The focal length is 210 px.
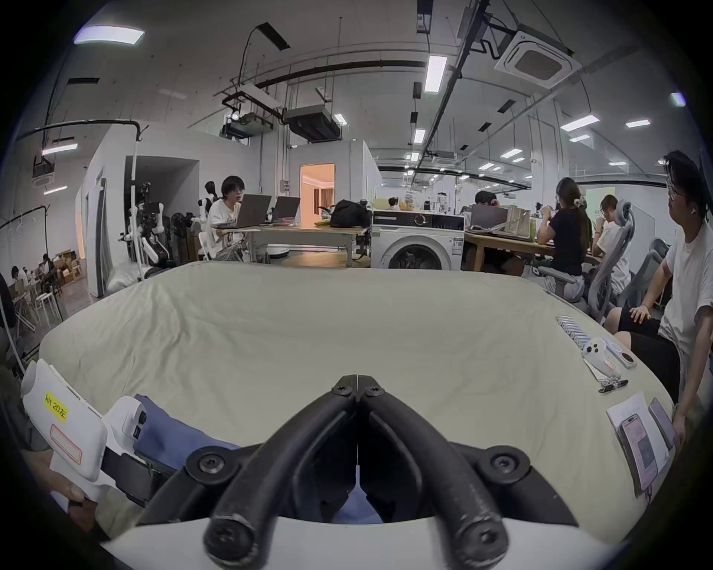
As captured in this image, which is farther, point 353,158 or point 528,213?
point 353,158

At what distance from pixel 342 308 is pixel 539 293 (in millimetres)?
813

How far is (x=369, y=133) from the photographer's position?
21.399 ft

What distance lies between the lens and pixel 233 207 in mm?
1659

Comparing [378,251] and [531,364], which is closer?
[531,364]

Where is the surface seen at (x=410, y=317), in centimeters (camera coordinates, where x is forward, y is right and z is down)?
(50.9, 13.4, 7.9)

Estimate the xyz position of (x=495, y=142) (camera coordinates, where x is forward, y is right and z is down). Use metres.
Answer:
(5.556, 5.208, -5.353)

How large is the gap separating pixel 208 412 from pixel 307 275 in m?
0.68

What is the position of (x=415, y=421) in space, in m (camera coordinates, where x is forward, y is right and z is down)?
(0.069, 0.023, 0.052)

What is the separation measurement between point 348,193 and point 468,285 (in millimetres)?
5724

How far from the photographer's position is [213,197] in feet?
9.60

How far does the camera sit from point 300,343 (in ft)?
1.28

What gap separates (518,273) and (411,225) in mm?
1025

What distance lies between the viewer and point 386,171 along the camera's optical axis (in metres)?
7.14

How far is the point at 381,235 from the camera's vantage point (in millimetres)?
1263

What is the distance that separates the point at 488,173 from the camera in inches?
253.02

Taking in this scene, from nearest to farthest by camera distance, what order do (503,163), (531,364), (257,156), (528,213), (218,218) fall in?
1. (531,364)
2. (528,213)
3. (218,218)
4. (257,156)
5. (503,163)

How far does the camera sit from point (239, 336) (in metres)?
0.40

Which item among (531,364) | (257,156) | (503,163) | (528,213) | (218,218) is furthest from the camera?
(503,163)

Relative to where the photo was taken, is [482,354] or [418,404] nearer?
[418,404]

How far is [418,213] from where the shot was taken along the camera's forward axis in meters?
1.19

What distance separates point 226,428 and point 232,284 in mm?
630

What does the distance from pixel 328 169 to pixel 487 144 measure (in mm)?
6095
